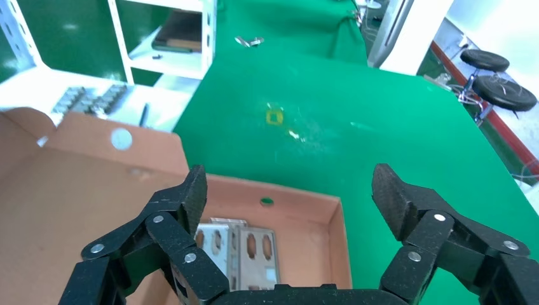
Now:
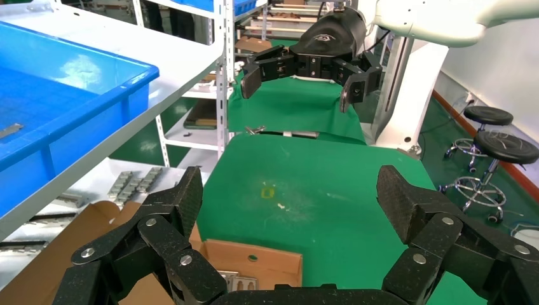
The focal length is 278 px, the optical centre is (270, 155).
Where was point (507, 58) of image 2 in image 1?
out of view
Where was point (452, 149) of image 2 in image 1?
hidden
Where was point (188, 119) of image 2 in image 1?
[157, 39]
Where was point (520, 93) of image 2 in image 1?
[520, 38]
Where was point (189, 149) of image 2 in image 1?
[162, 74]
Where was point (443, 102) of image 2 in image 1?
[434, 46]
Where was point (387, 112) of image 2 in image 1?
[387, 46]
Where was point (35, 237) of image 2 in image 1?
out of view
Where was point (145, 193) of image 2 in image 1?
[104, 115]
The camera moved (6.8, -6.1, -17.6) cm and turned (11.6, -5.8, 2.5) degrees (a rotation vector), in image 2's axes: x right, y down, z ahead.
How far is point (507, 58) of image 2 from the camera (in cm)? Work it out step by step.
Same point in image 1: out of view, so can't triangulate
Depth by eye ≈ 237.0 cm
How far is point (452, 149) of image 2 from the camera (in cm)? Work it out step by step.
Same point in image 1: hidden, so can't triangulate
Depth by eye ≈ 236.7 cm
